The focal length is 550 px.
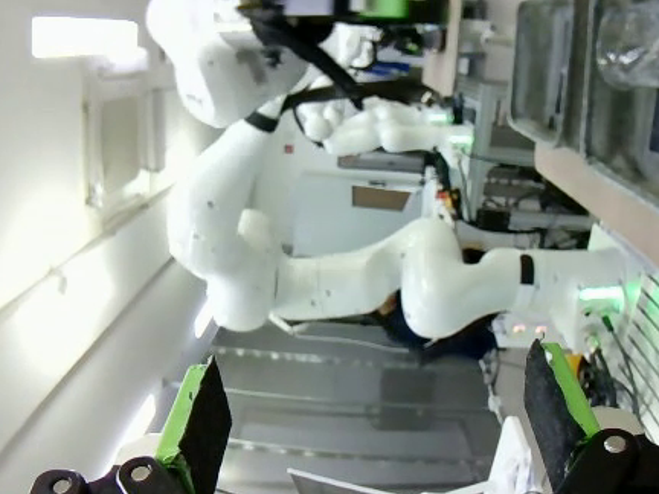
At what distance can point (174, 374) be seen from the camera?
14.237ft

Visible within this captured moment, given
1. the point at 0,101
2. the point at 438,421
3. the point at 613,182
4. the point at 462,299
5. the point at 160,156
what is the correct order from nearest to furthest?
the point at 613,182
the point at 462,299
the point at 0,101
the point at 160,156
the point at 438,421

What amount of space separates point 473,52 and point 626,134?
2.273 metres

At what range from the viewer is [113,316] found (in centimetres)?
315.5

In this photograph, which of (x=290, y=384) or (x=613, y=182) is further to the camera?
(x=290, y=384)

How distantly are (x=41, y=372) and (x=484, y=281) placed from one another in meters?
2.287

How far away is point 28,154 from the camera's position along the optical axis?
2180 millimetres

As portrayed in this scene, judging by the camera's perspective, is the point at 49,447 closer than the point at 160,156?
Yes

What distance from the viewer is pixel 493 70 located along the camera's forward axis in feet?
8.941

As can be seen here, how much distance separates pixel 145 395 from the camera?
376.4 centimetres

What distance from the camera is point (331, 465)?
3.923 m

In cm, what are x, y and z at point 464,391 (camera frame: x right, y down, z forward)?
(120.0, 130.6, 481.9)

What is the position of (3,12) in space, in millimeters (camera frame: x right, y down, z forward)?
(-1323, -915, 1835)

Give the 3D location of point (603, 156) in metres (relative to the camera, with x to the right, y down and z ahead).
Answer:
(0.322, -0.105, 0.597)

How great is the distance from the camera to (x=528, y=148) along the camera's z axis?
2.217 meters

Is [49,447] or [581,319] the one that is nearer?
[581,319]

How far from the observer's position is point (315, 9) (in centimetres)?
44.0

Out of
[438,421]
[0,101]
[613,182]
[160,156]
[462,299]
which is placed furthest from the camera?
[438,421]

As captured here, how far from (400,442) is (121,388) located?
2152mm

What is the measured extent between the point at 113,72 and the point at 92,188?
0.665 m

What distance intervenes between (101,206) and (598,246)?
258.9 centimetres

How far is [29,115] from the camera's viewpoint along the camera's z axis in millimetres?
2156

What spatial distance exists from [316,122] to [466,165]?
686 mm
